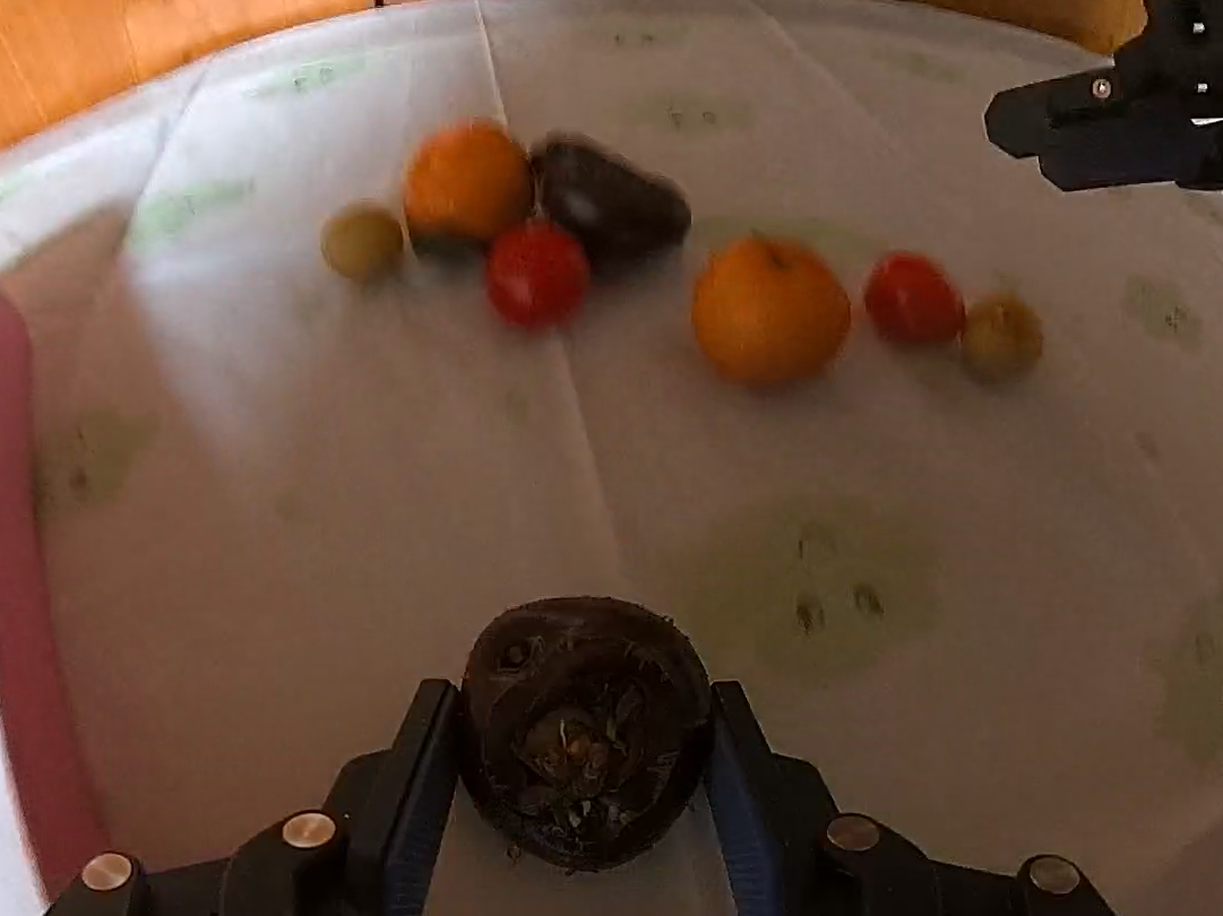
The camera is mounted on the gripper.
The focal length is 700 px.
> If the dark round fruit at x=585, y=698 and the small red tomato at x=535, y=265 were towed in a line straight toward the camera, would the dark round fruit at x=585, y=698 be in front?
Yes.
> By the rule that equal-sized things look smaller with distance, which of two equal-sized objects at these positions would seem largest, the small red tomato at x=535, y=265 or the dark round fruit at x=585, y=698?
The dark round fruit.
